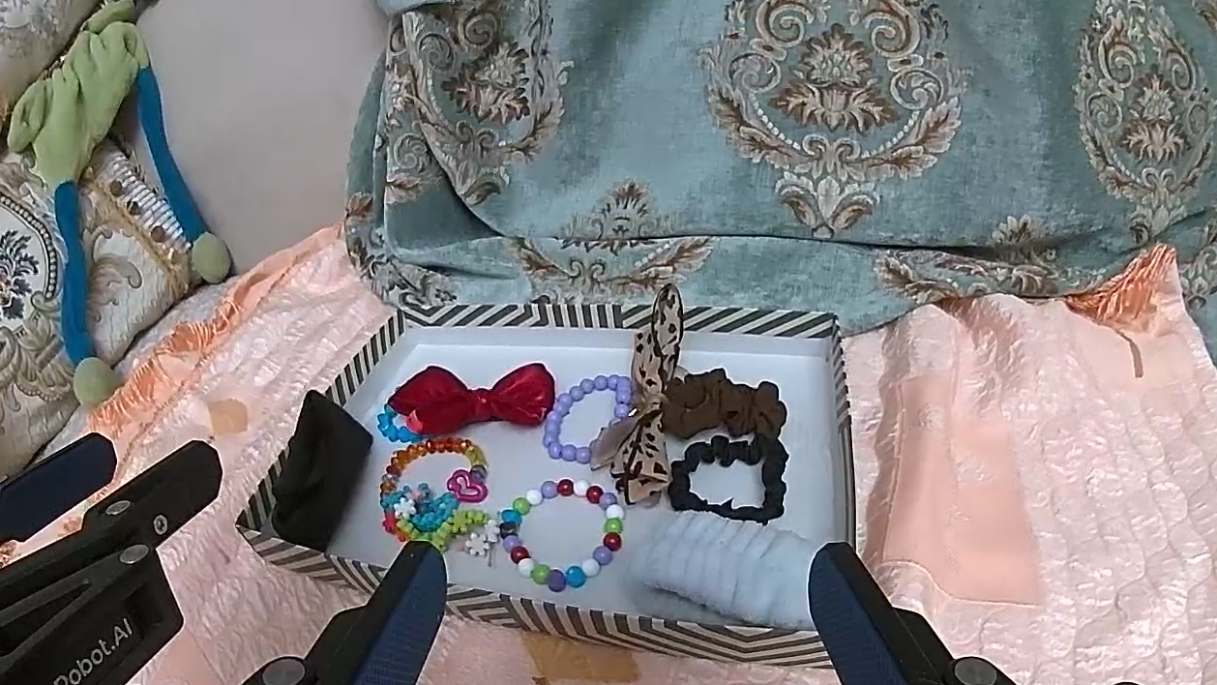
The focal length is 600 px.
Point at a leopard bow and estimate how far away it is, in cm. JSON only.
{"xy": [632, 446], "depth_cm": 32.6}
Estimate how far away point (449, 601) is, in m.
0.258
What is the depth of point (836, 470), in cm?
30.5
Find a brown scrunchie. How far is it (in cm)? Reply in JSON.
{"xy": [697, 402], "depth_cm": 35.1}
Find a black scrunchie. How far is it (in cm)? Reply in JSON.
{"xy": [760, 451], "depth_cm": 32.2}
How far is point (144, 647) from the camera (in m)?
0.081
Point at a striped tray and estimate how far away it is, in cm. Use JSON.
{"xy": [734, 642], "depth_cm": 22.6}
